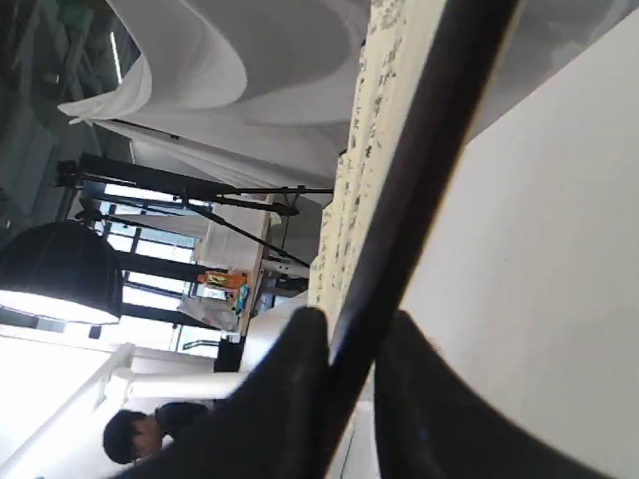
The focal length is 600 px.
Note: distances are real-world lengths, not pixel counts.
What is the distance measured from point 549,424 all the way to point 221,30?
1.738m

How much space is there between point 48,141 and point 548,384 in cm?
606.8

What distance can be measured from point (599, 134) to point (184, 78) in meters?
1.942

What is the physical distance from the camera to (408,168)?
8.9cm

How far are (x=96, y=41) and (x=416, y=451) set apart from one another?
6830mm

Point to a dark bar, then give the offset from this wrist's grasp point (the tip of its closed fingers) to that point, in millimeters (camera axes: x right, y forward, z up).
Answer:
(411, 166), offset (7, -33, 33)

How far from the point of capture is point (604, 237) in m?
0.402

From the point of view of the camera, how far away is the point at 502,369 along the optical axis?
1.673 feet

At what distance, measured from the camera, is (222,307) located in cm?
286.1

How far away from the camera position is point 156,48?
2.038 m

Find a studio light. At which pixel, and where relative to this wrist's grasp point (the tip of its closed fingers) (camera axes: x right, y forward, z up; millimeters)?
(44,273), offset (-1489, 3265, -154)

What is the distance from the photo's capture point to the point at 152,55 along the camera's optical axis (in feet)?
6.801

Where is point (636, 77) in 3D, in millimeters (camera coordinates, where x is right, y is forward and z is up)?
(217, 402, 111)

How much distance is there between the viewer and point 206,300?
2.923 metres

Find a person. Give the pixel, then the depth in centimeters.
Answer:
(137, 433), 250.0 centimeters

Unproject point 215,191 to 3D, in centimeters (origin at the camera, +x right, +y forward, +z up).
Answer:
(-42.8, 250.6, 19.7)

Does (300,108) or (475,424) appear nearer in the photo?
(475,424)

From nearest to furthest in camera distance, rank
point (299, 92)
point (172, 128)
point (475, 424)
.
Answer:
point (475, 424), point (299, 92), point (172, 128)

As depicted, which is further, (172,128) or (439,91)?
(172,128)

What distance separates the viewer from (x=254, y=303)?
8.958 feet
